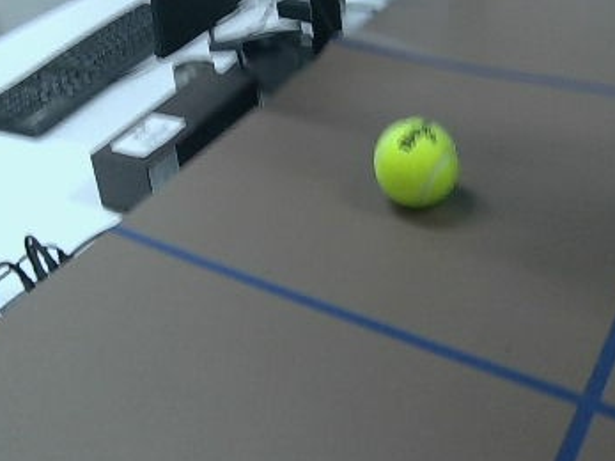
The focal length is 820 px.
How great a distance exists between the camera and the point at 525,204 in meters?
0.68

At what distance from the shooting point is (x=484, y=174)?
72.4 cm

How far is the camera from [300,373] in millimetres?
550

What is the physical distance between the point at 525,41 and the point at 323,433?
58.7cm

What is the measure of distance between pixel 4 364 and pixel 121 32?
83.1cm

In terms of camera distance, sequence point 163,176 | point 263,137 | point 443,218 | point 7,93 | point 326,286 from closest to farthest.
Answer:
point 326,286 < point 443,218 < point 263,137 < point 163,176 < point 7,93

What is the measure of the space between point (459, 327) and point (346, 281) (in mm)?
91

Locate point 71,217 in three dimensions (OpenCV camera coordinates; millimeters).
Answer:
(-261, -14, 896)

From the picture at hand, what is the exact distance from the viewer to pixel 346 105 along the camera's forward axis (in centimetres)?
84.2

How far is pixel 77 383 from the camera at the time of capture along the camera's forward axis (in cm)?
55.3

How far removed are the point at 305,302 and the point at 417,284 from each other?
0.270 ft

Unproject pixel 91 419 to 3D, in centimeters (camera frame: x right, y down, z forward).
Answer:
(-13.8, 12.1, 52.9)

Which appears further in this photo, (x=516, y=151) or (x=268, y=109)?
(x=268, y=109)

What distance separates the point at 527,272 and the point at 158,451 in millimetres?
292

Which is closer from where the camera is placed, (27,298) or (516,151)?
(27,298)

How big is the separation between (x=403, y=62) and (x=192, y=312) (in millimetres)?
437

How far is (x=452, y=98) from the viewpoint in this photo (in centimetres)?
84.0

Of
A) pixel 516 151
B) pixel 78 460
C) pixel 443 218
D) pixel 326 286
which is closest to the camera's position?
pixel 78 460

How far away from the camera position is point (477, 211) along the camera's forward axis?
682 millimetres

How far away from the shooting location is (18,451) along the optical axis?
1.675ft

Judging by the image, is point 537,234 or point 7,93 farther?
point 7,93

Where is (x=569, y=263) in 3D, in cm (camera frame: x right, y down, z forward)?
(19.0, 2.3, 62.1)

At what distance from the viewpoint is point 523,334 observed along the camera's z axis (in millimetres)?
568
